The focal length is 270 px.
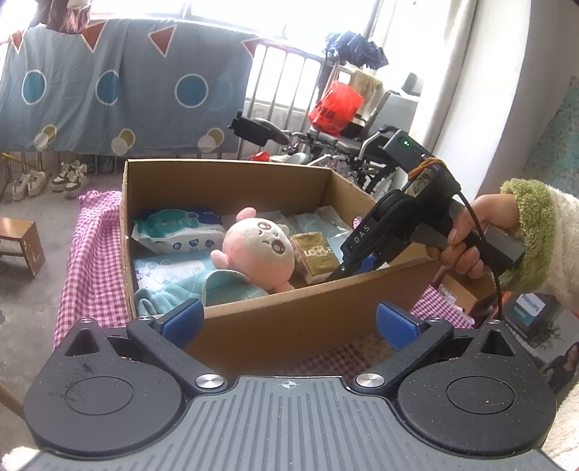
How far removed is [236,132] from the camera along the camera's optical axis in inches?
50.55

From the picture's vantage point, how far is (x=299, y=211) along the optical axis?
50.9cm

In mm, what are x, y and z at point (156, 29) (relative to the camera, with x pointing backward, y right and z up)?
(-1033, -740, 1160)

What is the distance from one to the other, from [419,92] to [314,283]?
168.2cm

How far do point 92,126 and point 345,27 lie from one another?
1950mm

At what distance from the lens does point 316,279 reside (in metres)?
0.347

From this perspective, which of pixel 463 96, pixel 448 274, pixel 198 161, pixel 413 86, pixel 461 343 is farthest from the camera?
pixel 413 86

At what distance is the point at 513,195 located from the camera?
20.6 cm

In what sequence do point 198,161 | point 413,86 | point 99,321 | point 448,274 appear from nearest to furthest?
point 99,321 → point 198,161 → point 448,274 → point 413,86

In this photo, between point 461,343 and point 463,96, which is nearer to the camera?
point 461,343

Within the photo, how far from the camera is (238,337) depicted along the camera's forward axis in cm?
17.6

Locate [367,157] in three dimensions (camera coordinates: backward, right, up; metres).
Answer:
(-1.246, 0.375, 0.393)

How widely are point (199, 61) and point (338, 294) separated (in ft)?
5.263

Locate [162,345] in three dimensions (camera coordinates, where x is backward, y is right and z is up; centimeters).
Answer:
(-7.2, -3.9, -3.3)

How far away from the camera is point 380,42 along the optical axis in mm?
1762

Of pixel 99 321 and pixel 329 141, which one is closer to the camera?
pixel 99 321

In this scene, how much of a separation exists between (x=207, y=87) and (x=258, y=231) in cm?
146.6

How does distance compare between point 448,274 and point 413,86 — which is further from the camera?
point 413,86

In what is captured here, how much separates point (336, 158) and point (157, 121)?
1064 millimetres

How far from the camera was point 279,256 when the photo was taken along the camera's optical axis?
310mm

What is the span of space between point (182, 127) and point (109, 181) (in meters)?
0.561

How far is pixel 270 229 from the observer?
1.060 ft

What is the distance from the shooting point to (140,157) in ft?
4.736
